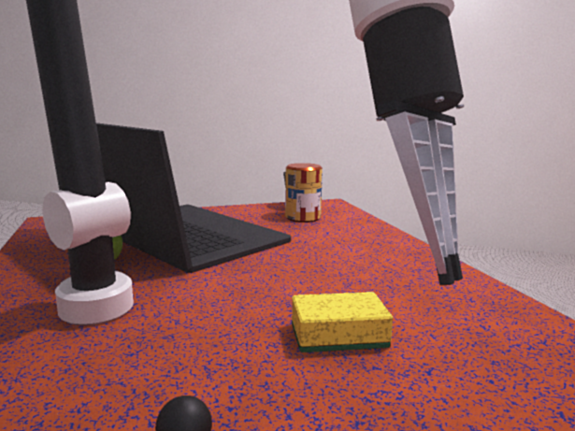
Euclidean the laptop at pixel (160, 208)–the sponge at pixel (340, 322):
31.8 cm
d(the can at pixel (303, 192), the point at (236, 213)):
16.7 cm
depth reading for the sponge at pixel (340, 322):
45.5 cm
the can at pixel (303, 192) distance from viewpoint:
90.2 cm
